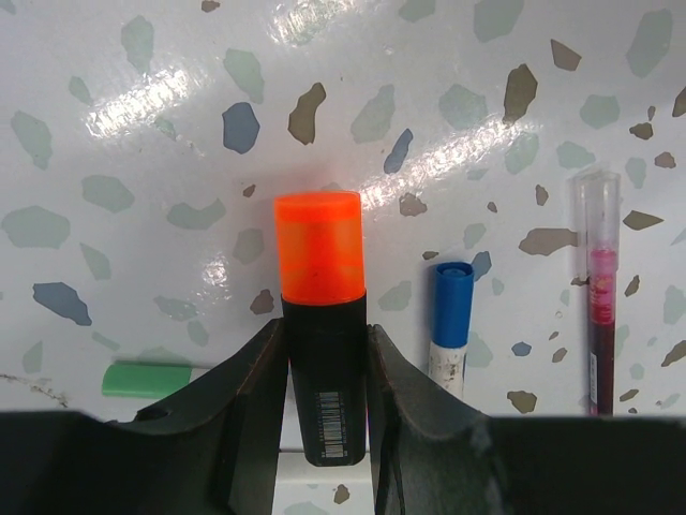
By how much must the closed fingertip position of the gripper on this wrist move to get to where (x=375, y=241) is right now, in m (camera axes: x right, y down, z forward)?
(0.018, -0.031, 0.009)

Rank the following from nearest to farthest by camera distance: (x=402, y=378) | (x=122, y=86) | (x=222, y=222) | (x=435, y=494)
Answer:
(x=435, y=494), (x=402, y=378), (x=122, y=86), (x=222, y=222)

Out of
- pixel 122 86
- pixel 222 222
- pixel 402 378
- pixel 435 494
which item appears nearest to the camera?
pixel 435 494

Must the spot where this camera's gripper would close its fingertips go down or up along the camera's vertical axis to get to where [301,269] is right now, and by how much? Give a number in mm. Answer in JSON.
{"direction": "up", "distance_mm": 22}

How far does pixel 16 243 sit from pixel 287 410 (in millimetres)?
118

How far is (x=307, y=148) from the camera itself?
5.53 inches

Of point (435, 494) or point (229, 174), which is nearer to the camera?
point (435, 494)

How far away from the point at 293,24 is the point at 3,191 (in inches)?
4.14

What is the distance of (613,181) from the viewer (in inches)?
6.06

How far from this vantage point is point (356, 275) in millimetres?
131

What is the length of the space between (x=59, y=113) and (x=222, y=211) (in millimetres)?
55

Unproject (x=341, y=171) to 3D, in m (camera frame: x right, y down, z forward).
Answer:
(-0.003, -0.031, 0.145)

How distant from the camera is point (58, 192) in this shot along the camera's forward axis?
0.439ft

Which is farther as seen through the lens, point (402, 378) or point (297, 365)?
point (297, 365)

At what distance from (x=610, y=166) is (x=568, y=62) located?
0.145 ft

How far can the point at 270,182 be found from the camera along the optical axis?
0.469 feet

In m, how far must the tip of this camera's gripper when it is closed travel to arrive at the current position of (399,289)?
0.036

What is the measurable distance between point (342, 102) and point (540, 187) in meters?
0.082

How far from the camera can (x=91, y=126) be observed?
128mm

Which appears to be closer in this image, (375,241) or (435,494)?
(435,494)

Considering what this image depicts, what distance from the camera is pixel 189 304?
15.5 centimetres

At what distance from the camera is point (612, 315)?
17.6 cm

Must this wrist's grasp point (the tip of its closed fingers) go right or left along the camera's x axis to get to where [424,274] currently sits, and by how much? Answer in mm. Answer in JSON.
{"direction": "right", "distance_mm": 38}

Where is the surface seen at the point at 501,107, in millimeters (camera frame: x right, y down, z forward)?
(53, -53, 145)

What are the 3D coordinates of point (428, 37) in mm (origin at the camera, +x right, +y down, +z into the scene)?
(25, -72, 133)

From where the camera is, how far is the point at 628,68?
0.481 feet

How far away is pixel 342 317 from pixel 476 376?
0.299 feet
